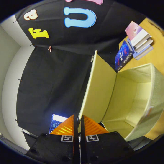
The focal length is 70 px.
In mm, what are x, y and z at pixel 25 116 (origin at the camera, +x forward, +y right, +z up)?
(879, -980, -677)

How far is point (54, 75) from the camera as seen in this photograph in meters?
1.071

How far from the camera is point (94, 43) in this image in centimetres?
89.9

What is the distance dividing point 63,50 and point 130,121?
1360 millimetres

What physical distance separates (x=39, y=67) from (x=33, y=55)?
399 millimetres

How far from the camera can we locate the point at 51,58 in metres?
1.141

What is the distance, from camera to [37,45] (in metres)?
1.141

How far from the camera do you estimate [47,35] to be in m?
0.819

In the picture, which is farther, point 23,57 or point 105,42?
point 23,57

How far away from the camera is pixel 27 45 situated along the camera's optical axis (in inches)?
46.61

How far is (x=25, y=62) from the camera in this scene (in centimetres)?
114.2

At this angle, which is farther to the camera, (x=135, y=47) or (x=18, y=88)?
(x=18, y=88)

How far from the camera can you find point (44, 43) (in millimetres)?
1073

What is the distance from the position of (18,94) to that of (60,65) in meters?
0.968

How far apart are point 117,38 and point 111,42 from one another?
0.399ft

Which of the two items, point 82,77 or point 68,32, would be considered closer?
point 68,32

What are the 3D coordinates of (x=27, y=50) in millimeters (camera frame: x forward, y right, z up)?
(1198, -1225, 840)
